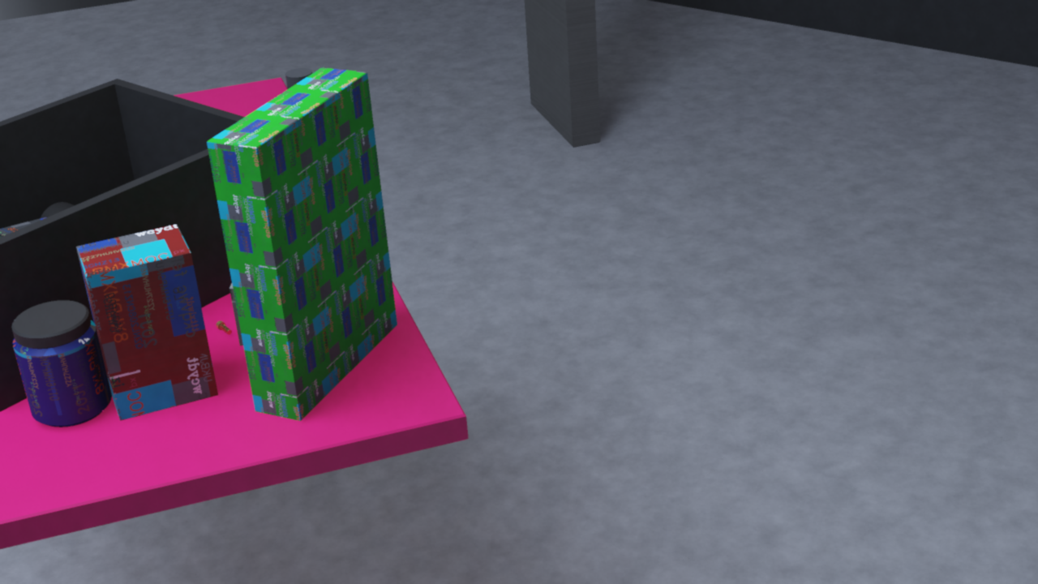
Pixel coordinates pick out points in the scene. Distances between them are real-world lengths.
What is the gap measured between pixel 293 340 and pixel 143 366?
16.0cm

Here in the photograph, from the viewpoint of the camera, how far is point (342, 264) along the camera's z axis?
1.424 m

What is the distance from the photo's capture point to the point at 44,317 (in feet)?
4.572

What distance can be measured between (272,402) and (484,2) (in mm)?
4334

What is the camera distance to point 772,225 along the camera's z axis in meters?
3.705

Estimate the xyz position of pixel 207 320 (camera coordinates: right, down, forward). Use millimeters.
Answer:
(-344, 32, 1586)

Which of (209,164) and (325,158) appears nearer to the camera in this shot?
(325,158)

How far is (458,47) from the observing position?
509.9 cm

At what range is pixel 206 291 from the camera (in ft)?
5.289

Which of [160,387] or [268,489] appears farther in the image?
[268,489]

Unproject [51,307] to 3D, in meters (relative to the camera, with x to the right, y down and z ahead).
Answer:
(-0.460, 0.015, 1.412)

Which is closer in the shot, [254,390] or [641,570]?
[254,390]

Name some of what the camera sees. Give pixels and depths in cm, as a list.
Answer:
- box [148,320]: 138.3 cm

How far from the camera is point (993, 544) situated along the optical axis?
8.334ft

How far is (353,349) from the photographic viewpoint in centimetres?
147.0

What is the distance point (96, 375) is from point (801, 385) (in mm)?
1916

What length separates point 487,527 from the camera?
105.27 inches

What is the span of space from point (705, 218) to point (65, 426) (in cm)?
255.2
